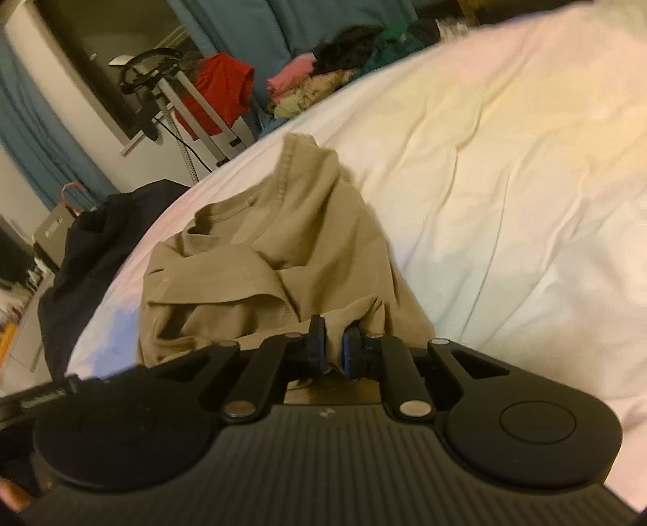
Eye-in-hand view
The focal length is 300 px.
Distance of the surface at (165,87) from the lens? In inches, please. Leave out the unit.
30.6
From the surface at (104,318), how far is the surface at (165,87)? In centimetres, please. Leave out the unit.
76.7
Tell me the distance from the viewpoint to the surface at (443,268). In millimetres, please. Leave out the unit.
186
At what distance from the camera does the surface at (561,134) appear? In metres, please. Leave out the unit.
0.193
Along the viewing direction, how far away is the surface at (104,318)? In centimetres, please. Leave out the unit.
40.4
